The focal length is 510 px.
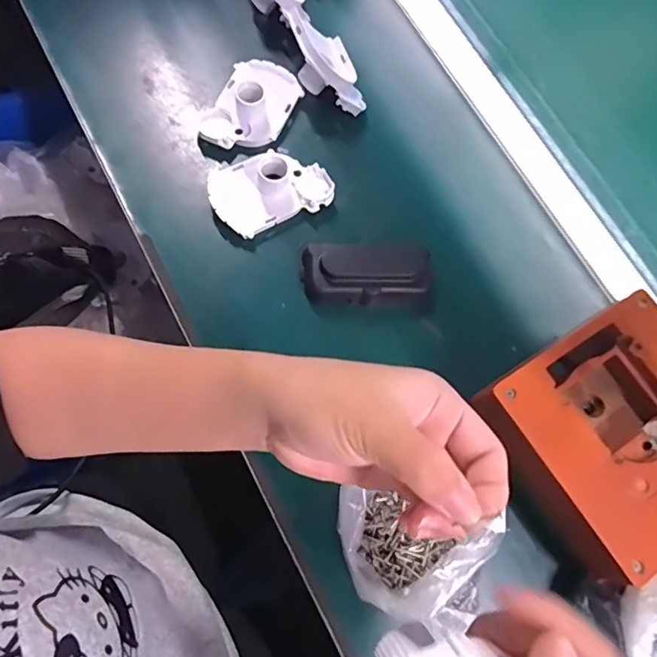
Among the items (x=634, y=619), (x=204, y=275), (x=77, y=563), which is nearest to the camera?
(x=77, y=563)

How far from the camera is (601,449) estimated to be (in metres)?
0.36

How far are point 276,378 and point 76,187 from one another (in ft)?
1.80

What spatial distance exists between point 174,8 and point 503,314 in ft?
1.43

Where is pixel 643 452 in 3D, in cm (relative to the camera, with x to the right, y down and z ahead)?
(21.8, 8.7, 36.5)

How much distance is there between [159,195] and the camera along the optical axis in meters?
0.44

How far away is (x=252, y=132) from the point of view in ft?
1.52

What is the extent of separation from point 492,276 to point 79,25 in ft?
1.51

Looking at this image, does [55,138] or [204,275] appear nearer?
[204,275]

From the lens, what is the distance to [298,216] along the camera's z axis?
1.474 feet

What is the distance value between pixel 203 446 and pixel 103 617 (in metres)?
0.10

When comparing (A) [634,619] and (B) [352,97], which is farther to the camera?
(B) [352,97]

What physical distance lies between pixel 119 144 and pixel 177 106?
0.212ft

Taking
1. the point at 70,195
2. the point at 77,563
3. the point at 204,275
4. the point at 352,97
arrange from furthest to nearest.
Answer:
the point at 70,195
the point at 352,97
the point at 204,275
the point at 77,563

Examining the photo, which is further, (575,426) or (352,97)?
(352,97)

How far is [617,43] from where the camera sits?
582mm

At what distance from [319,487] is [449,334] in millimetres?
167

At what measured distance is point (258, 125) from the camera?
46.2 centimetres

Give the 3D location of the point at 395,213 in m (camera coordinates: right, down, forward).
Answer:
(0.062, -0.106, 0.482)

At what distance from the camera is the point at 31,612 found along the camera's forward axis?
22.0 cm

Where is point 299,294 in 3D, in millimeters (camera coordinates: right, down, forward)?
(-25, -29, 430)

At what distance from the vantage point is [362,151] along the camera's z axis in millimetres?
497

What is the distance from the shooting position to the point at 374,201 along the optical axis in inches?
18.93
